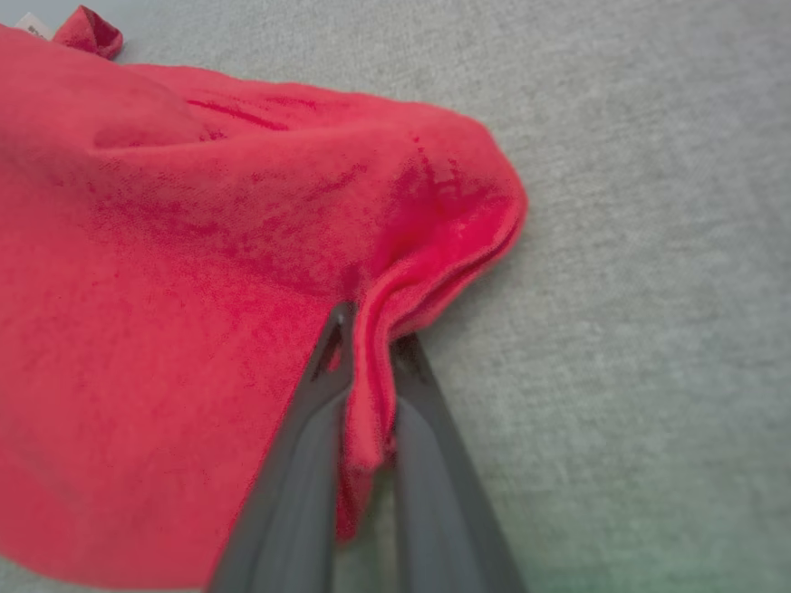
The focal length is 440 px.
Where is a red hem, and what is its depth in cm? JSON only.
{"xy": [428, 251], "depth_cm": 9.1}
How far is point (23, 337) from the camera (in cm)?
10.1
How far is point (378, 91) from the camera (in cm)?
12.9
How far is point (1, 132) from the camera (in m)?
0.10
